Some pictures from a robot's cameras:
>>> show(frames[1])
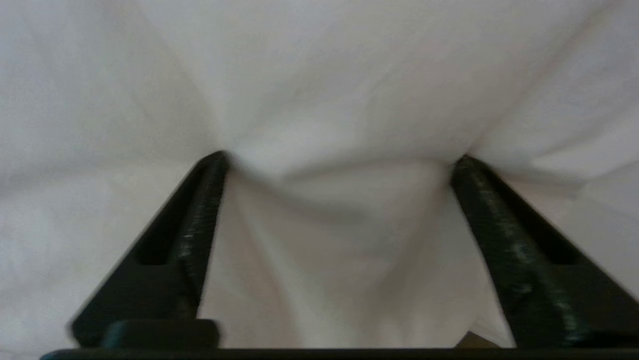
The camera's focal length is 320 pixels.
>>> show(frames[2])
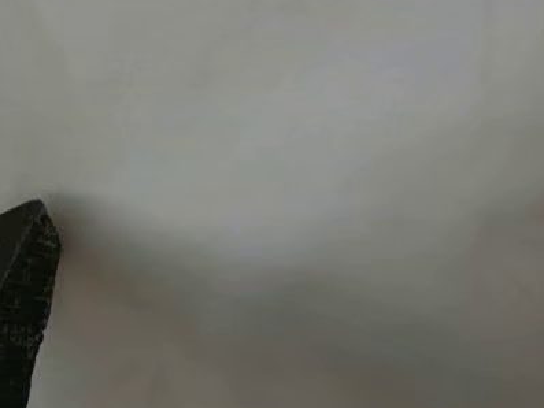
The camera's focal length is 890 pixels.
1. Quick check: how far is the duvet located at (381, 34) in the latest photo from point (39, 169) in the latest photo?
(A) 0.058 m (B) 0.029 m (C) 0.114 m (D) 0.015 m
A
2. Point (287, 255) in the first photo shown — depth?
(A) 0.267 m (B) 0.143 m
B
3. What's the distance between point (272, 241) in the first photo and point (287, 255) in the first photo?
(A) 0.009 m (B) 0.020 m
A
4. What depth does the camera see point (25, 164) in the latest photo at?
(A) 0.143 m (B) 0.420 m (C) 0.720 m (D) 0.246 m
A
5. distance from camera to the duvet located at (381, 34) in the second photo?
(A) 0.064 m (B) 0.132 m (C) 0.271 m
B
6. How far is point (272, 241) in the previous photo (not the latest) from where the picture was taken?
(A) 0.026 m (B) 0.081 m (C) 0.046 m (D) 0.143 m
D
